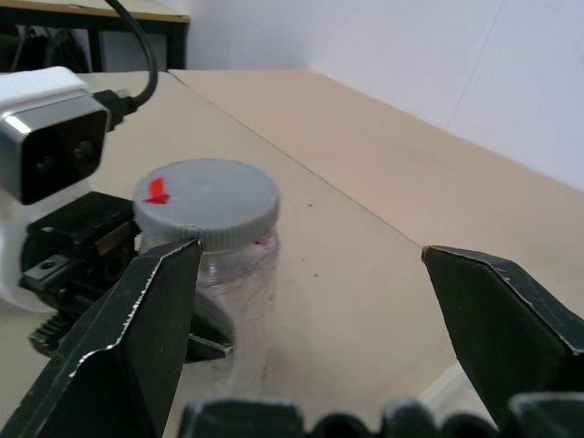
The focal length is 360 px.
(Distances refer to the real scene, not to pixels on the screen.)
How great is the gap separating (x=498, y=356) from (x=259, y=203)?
8.1 cm

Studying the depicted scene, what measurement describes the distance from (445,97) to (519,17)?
0.518ft

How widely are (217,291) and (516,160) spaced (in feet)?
2.147

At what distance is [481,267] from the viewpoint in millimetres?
75

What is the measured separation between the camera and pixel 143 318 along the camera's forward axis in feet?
0.207

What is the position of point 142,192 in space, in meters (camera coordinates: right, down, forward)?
(-0.045, -0.008, 0.112)

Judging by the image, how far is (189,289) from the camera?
92 mm

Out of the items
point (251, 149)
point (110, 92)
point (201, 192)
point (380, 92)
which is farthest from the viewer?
point (380, 92)

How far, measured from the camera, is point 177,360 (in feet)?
0.262

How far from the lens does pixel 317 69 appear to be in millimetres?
859

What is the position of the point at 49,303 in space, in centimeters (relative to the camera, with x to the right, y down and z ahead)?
(-9.8, 3.5, 14.5)

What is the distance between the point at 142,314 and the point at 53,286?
0.104 metres

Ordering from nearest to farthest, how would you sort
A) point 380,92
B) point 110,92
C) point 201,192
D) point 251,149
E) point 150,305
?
1. point 150,305
2. point 201,192
3. point 110,92
4. point 251,149
5. point 380,92

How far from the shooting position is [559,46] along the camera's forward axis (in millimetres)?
533

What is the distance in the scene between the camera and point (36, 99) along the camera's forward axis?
0.131m

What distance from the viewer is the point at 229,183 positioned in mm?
132

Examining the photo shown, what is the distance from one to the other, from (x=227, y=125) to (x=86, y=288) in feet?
1.419

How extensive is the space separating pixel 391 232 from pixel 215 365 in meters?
0.290

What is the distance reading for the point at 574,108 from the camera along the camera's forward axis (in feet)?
1.760

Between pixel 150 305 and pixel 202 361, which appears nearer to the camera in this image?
pixel 150 305

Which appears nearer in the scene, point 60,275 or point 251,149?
point 60,275

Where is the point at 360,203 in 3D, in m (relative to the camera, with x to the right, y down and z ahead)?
(0.086, -0.019, 0.423)
